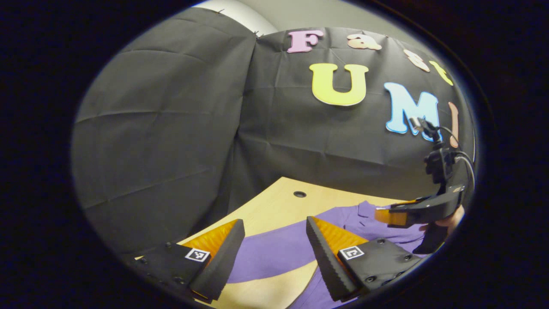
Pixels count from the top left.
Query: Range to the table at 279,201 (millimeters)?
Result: 457mm
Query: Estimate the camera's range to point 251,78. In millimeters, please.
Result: 757mm
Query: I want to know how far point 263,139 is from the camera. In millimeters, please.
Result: 803mm
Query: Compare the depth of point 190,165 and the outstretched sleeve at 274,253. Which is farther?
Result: Point 190,165
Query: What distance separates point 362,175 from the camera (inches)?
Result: 23.4in
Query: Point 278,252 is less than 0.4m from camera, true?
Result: Yep
